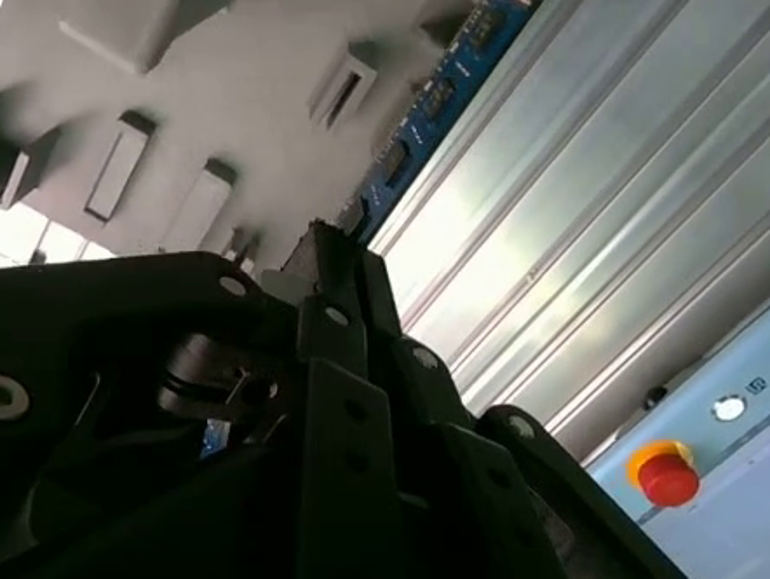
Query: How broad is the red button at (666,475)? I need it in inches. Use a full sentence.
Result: A gripper closing on the red button at (666,475) needs an opening of about 1.2 inches.
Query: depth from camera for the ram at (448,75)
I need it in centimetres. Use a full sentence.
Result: The camera sees the ram at (448,75) at a depth of 15.5 centimetres.
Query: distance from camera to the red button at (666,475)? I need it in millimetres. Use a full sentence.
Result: The estimated depth of the red button at (666,475) from the camera is 371 millimetres.
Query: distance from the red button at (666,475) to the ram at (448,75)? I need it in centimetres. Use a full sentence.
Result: The actual distance between the red button at (666,475) and the ram at (448,75) is close to 30.6 centimetres.
